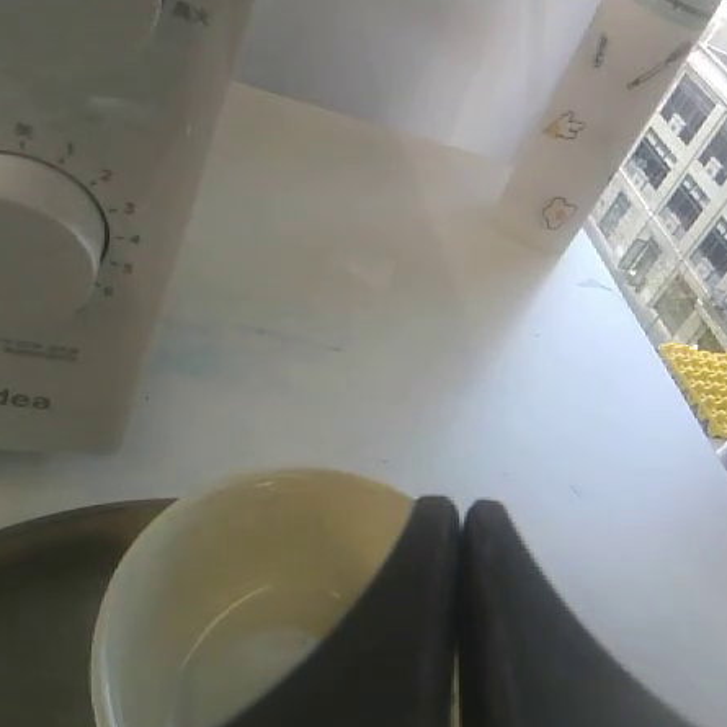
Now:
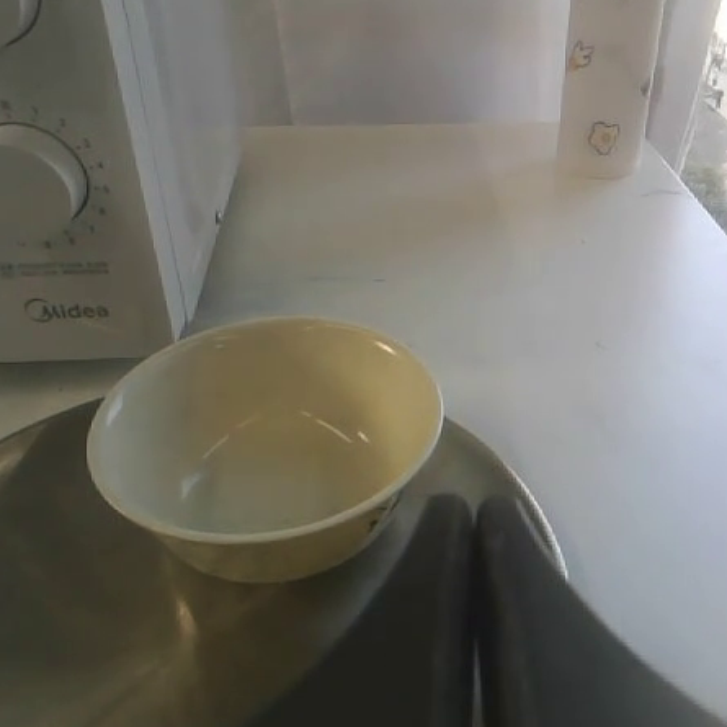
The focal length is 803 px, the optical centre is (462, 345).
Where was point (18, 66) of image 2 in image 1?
[74, 94]
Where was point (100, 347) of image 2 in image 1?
[15, 440]
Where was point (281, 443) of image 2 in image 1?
[297, 627]
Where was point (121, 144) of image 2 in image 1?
[178, 220]
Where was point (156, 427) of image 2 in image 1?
[156, 620]
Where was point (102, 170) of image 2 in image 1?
[132, 244]
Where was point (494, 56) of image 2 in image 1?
[431, 71]
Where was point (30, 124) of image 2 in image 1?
[53, 171]
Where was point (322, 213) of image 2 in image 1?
[251, 234]
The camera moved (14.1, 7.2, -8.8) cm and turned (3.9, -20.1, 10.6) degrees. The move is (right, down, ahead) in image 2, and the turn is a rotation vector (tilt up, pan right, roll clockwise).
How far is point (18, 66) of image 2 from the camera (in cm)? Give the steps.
In image 1: (74, 94)
Lens distortion: small
Corrected for the turn = (74, 94) rotated by (-3.9, 20.1, -10.6) degrees = (355, 217)
Parallax in x = 355 - 18 = 337 px
Pixels from centre = 355 - 462 = -107 px
Depth = (focal length * move right - pixels from centre * move ahead) / parallax = (803 * 14.1 - (-107) * (-8.8)) / 337 = (11322.3 - 941.6) / 337 = 10380.7 / 337 = 30.8 cm
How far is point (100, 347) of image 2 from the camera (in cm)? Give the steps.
In image 1: (15, 440)
Lens distortion: small
Corrected for the turn = (15, 440) rotated by (-3.9, 20.1, -10.6) degrees = (357, 531)
Parallax in x = 357 - 100 = 257 px
Pixels from centre = 357 - 462 = -105 px
Depth = (focal length * move right - pixels from centre * move ahead) / parallax = (803 * 14.1 - (-105) * (-8.8)) / 257 = (11322.3 - 924) / 257 = 10398.3 / 257 = 40.5 cm
